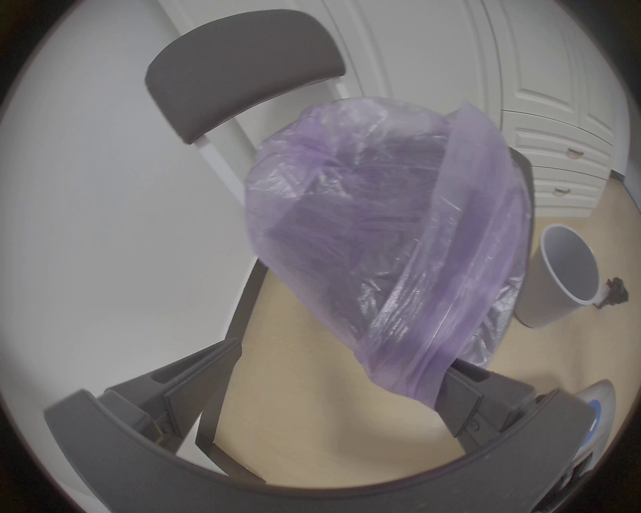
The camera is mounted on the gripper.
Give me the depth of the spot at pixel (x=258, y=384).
53.3 cm.

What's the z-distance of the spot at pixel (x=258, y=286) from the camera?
80.6 cm.

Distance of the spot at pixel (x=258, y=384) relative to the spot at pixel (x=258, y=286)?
43.5 cm.

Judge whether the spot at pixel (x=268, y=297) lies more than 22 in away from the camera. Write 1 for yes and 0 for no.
1

